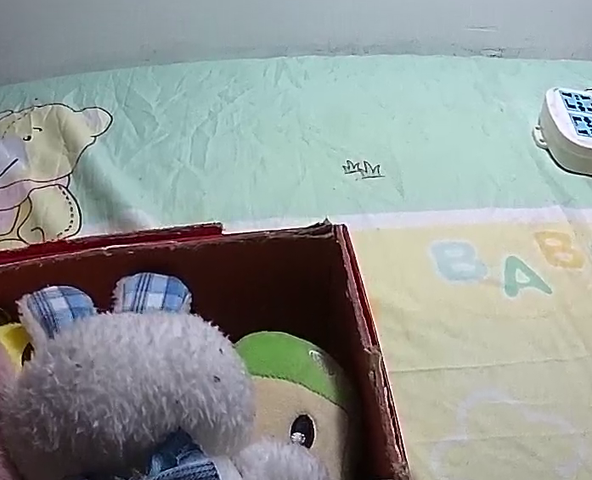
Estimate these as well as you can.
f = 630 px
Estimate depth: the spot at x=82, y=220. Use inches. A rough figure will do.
Maybe 18 in.
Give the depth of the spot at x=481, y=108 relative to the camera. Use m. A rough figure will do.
0.56 m from the camera.
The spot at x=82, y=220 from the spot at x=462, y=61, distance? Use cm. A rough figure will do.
Close to 41 cm.
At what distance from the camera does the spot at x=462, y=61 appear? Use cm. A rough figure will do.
About 63 cm.
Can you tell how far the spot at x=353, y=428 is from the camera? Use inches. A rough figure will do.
Maybe 9 in.
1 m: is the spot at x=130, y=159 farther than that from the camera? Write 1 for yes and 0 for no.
0
